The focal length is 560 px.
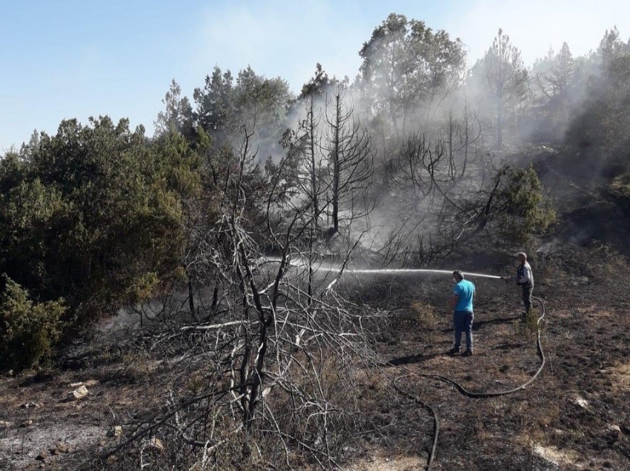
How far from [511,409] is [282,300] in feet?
21.7

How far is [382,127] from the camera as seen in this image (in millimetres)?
24891

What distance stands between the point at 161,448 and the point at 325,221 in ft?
43.7

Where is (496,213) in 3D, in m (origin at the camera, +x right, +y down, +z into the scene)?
(5.79, -0.70, 17.70)

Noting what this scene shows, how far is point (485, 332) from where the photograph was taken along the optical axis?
10.5m

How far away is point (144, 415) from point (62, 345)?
491cm

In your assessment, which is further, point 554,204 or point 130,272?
point 554,204

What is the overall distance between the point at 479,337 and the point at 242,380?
21.0 feet

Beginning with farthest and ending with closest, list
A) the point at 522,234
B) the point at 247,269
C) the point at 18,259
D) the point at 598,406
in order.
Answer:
the point at 522,234, the point at 18,259, the point at 598,406, the point at 247,269

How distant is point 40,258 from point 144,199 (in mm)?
2333

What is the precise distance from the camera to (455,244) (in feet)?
55.9

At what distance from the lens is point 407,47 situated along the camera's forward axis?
29.2 metres

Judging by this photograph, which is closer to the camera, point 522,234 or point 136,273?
point 136,273

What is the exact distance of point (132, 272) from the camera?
433 inches

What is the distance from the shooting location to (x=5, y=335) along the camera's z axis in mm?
9531

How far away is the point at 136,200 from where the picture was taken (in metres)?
11.3

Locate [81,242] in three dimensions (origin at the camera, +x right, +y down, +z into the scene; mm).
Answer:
(-4640, 140, 11031)

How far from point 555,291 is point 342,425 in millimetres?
9594

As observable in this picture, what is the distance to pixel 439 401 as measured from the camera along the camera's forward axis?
7.09 metres

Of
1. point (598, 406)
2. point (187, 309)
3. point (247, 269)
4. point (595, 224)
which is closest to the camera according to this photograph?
point (247, 269)

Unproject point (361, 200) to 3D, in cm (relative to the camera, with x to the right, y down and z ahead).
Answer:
(170, -129, 2044)

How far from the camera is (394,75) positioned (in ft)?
98.1

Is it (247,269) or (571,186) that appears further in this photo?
(571,186)
